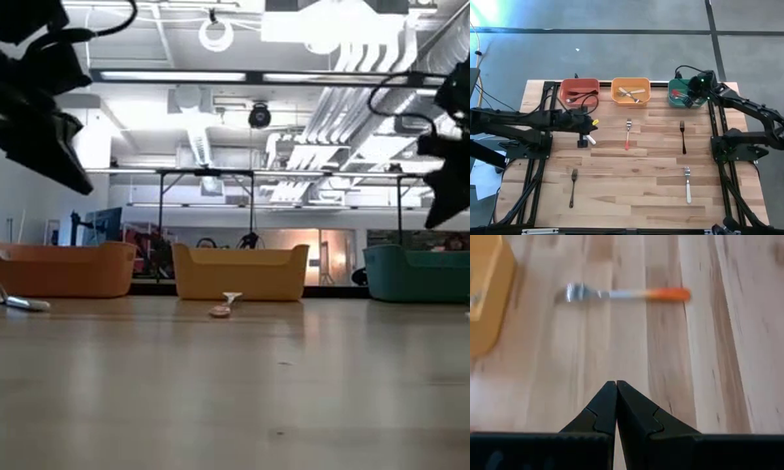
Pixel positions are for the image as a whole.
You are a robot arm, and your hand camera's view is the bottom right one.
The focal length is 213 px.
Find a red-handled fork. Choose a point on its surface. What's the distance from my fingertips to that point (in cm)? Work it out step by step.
Where the fingertips would meet: pixel (617, 391), depth ≈ 11.0 cm
Red-handled fork: pixel (630, 293), depth ≈ 26.9 cm
Ahead = object depth − fingertip depth = 26.9 − 11.0 = 15.9 cm
Right of the fingertips ≈ 3.0 cm
Down from the fingertips ≈ -9.6 cm
Total distance = √(ahead² + right² + down²) = √(15.9² + 3.0² + (-9.6)²) = 18.8 cm
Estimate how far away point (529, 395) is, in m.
0.25
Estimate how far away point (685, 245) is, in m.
0.28
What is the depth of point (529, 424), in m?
0.24
